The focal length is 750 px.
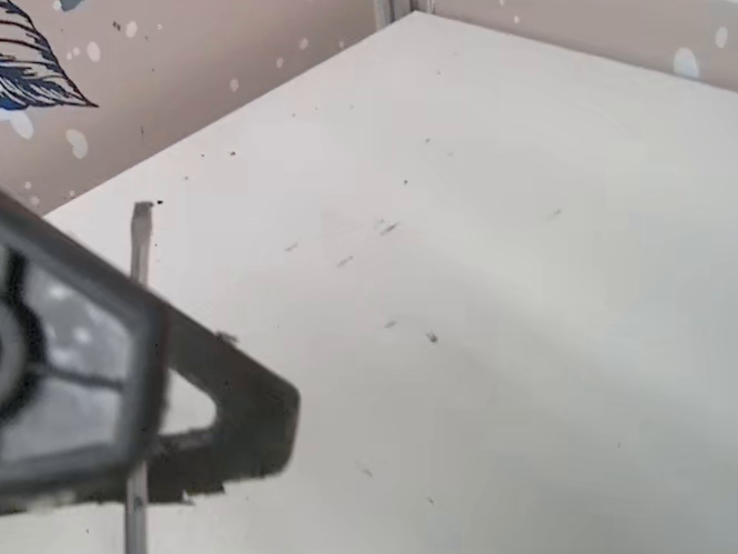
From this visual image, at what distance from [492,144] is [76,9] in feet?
1.136

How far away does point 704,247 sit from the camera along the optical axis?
0.446 m

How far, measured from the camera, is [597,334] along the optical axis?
407mm

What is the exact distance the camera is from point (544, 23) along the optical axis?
0.690m

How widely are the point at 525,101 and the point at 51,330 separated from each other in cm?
54.7

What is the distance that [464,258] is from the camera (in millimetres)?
463

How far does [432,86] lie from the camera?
2.052 ft

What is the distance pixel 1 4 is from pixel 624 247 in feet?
1.548

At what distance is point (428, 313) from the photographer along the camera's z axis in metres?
0.433

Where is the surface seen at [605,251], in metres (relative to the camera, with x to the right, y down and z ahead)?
(0.114, -0.011, 0.452)

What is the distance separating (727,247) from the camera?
0.444 meters

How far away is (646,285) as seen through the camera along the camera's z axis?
0.429 meters

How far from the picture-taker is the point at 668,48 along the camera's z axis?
620mm

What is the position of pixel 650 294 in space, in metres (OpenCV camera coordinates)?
(0.127, 0.010, 0.425)

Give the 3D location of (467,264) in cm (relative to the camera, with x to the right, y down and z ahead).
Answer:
(4.8, -0.5, 45.8)

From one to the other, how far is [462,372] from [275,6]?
444 mm

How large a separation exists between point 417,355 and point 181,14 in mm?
406
